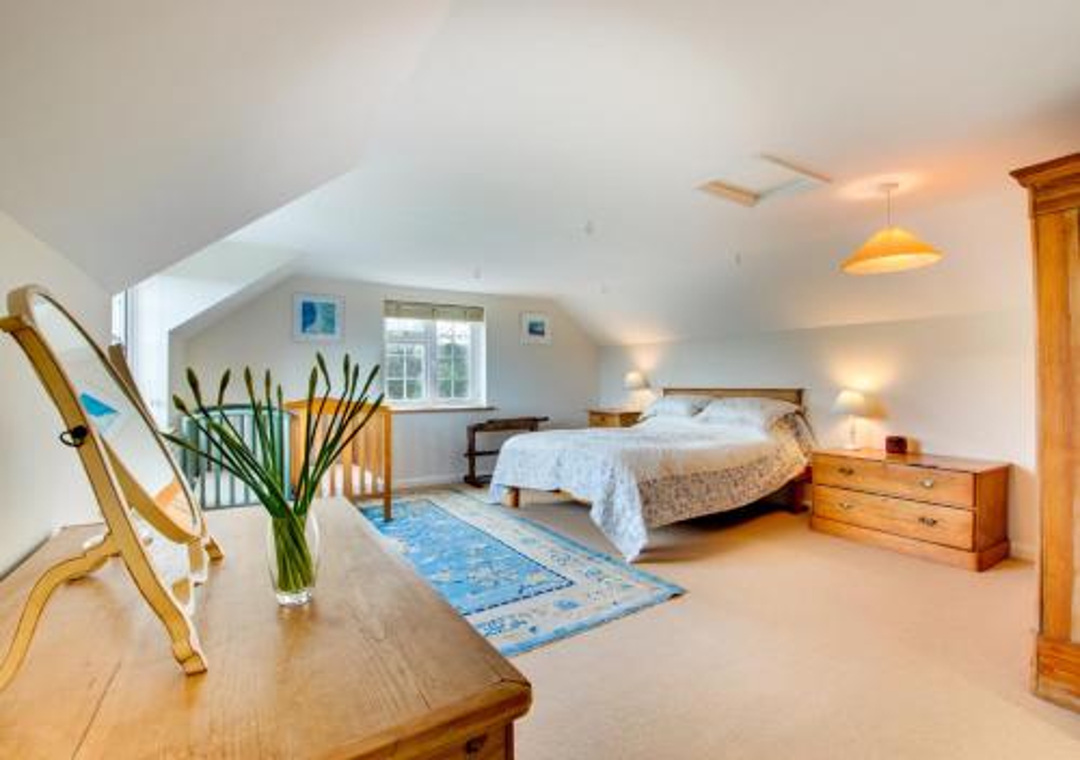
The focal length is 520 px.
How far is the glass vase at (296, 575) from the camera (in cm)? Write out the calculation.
Edge pixels: (302, 517), (304, 604)
True span ≈ 16.0 cm
Apparent span = √((304 − 302)² + (604 − 517)²) = 87 px
Distance = focal length × true span ÷ apparent span = 520 × 16.0 ÷ 87 = 95.6 cm
